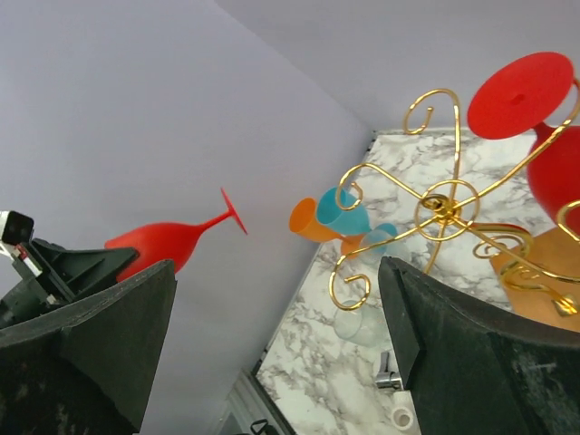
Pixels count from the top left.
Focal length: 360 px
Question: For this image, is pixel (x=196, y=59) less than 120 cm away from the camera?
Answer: Yes.

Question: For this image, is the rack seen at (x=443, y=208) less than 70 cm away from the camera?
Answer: Yes.

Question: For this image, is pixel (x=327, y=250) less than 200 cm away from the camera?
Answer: Yes.

